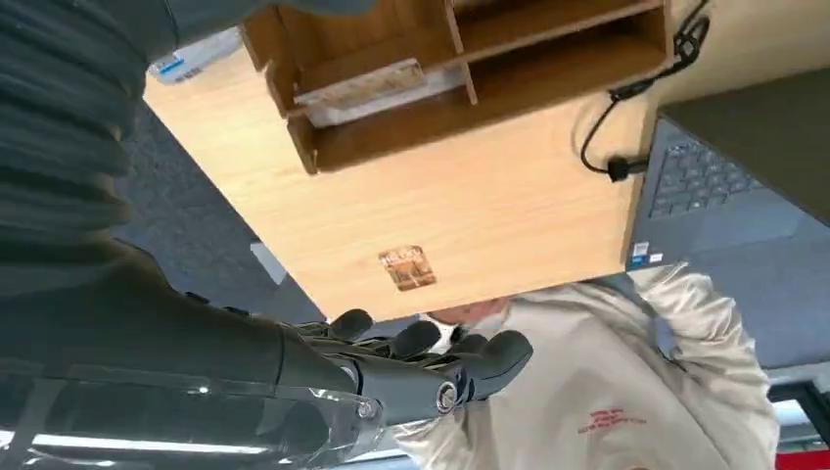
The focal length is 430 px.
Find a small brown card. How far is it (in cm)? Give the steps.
Position in the image: (405, 267)
Endpoints: (390, 276), (426, 258)
Span in the image = √((426 - 390)² + (276 - 258)²) = 40 px
Physical span ≈ 5.5 cm
Distance from the camera = focal length · physical span / span in the image = 430 · 5.5 / 40 = 59.1 cm
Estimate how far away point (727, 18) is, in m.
0.315
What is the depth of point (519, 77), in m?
0.239
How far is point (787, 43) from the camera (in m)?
0.333
